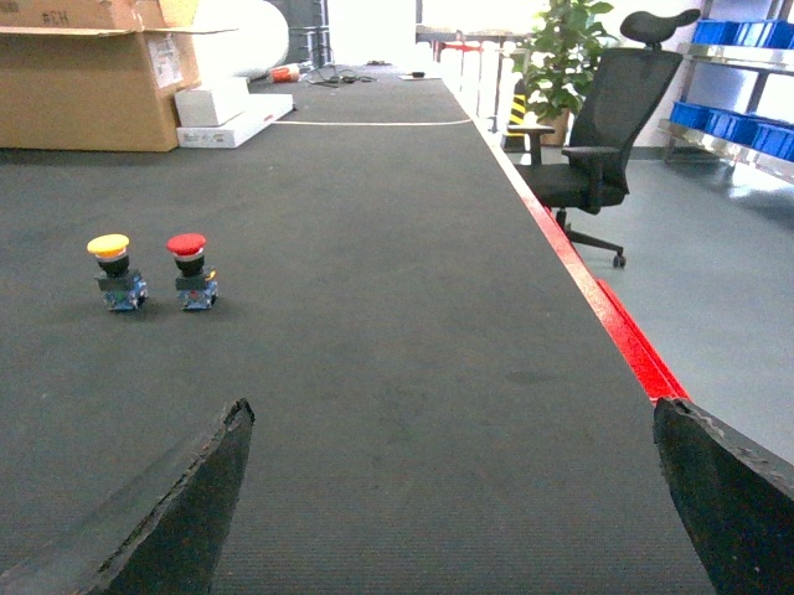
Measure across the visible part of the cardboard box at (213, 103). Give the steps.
Physical size ≈ 8.7 cm
Edge pixels: (208, 85), (219, 124)
Size in the image = √((219 − 208)² + (124 − 85)²) = 41 px
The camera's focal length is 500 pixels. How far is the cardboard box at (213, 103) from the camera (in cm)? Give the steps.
Depth = focal length × physical size / size in the image = 500 × 8.7 / 41 = 106.1 cm
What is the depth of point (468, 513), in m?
0.333
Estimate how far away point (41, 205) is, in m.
0.841
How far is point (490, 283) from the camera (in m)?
0.619
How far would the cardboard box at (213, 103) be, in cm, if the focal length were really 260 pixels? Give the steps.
Depth = focal length × physical size / size in the image = 260 × 8.7 / 41 = 55.2 cm
